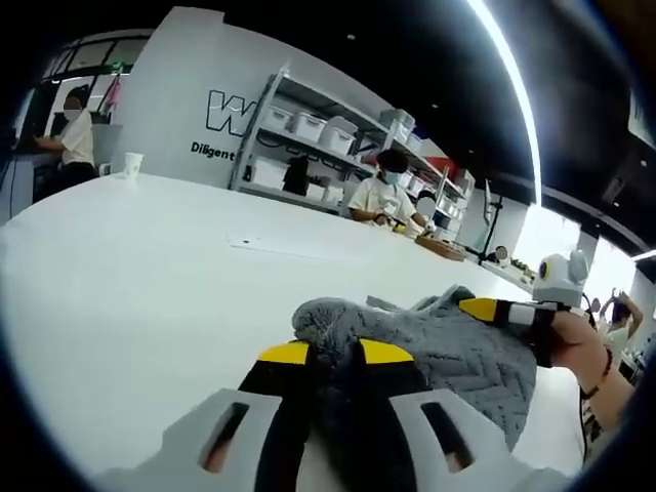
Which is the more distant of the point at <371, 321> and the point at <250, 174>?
point at <250, 174>
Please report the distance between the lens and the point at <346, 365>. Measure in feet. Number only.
0.3
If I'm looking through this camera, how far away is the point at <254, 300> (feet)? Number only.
0.7
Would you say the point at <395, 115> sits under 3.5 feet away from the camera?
no
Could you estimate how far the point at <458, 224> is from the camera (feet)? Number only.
13.8
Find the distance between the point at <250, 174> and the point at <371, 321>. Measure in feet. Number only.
7.2
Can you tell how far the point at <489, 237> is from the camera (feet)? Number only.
5.5
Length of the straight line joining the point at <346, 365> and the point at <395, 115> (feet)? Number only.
10.0
